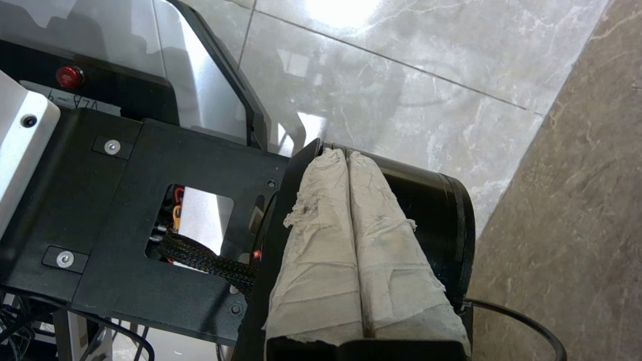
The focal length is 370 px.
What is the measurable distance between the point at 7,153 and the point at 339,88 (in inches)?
21.01

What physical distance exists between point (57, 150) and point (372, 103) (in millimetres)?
541

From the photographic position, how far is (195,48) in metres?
0.454

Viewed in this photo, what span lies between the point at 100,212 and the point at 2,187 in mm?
69

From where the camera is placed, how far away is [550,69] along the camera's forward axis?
0.709 metres

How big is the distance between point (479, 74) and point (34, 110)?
0.693 meters

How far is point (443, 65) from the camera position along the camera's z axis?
70.0cm

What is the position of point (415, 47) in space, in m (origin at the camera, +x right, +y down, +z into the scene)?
(0.173, -0.244, 0.680)

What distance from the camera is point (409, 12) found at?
661 millimetres

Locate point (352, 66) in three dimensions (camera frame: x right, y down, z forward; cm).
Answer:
(5.8, -21.2, 69.3)

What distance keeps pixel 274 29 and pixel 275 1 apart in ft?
0.158

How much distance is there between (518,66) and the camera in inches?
27.81

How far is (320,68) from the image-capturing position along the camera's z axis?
69.1 cm

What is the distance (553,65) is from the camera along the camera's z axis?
70.8 cm

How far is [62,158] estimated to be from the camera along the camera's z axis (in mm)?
285

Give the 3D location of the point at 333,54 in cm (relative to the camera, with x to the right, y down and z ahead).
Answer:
(2.3, -23.3, 68.5)

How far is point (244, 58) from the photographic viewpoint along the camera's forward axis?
2.244 feet
